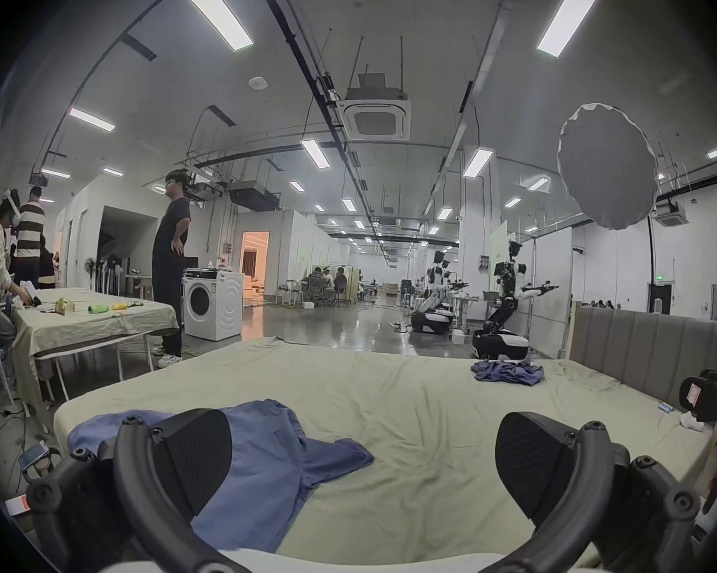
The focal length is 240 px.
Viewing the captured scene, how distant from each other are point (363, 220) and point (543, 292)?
7.423 metres

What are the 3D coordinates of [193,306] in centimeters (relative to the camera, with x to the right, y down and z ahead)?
(-209.3, 23.2, 253.2)

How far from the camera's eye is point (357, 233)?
877.2cm

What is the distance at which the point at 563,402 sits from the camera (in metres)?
0.557

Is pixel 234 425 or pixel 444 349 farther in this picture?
pixel 444 349

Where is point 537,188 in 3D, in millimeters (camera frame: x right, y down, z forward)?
(6527, -3712, 6627)

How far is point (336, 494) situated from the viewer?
0.289 m

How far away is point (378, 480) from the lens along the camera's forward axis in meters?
0.328

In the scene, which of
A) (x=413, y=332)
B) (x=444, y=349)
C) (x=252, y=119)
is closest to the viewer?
(x=444, y=349)

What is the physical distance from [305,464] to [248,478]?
0.349ft

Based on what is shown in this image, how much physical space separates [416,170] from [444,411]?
8.648 metres

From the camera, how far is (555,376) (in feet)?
2.691

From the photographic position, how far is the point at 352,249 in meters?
8.782

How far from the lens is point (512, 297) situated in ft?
8.395

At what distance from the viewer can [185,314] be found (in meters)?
2.516

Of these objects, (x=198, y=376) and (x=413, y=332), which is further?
(x=413, y=332)

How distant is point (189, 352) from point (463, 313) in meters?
4.220

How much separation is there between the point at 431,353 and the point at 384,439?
9.023 ft

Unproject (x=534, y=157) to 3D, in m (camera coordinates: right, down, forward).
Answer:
(5.421, -4.141, 5.359)

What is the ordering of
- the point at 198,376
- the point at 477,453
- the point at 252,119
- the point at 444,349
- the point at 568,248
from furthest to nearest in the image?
the point at 252,119
the point at 444,349
the point at 568,248
the point at 198,376
the point at 477,453

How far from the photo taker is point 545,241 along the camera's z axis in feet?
9.163

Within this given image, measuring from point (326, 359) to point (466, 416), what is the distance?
2.162ft

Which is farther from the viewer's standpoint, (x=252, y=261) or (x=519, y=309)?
(x=252, y=261)
